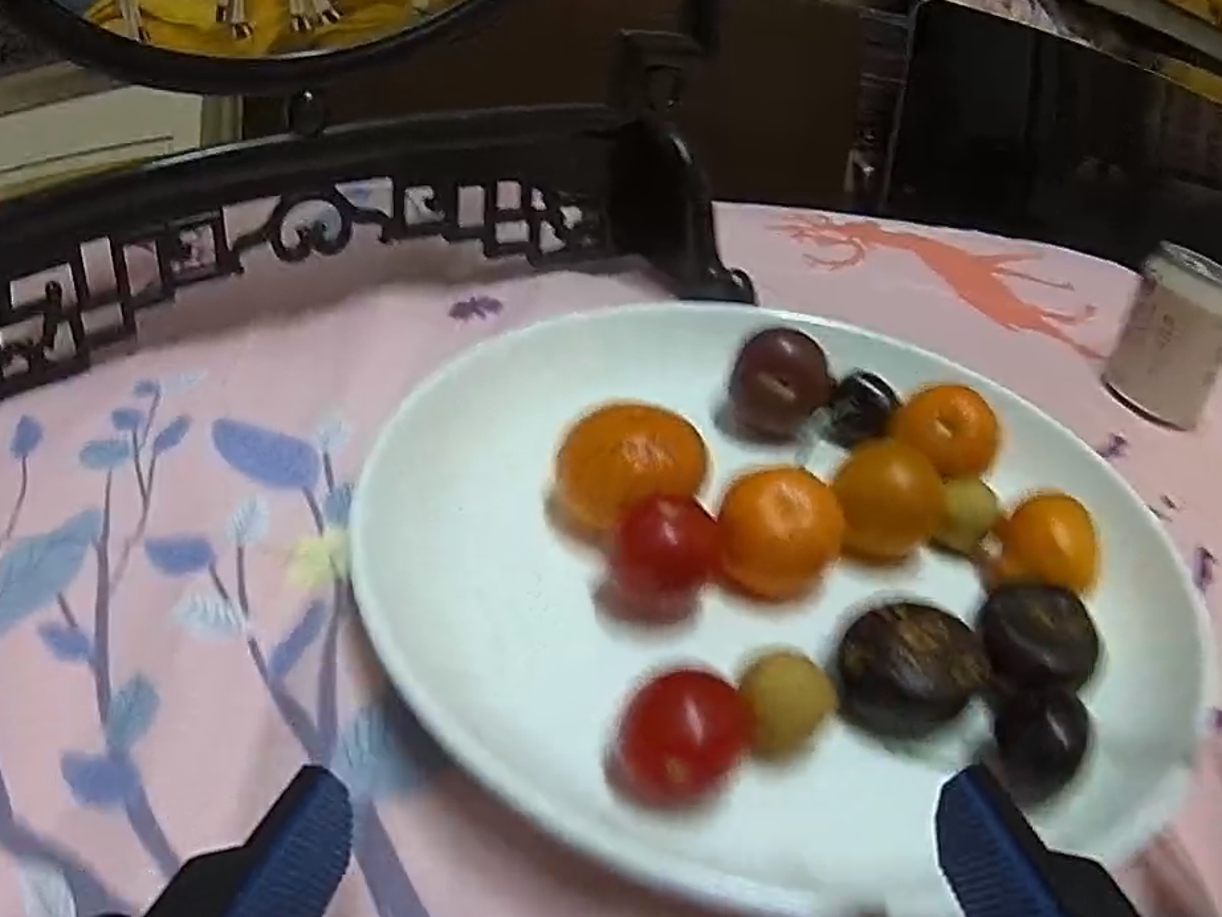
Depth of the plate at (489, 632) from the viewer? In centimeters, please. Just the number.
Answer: 20.9
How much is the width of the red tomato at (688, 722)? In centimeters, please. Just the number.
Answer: 2.6
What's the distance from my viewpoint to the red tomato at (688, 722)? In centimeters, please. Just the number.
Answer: 16.5
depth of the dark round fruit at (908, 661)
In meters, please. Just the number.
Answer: 0.191
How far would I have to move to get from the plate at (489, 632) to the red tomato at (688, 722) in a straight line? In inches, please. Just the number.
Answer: 2.6
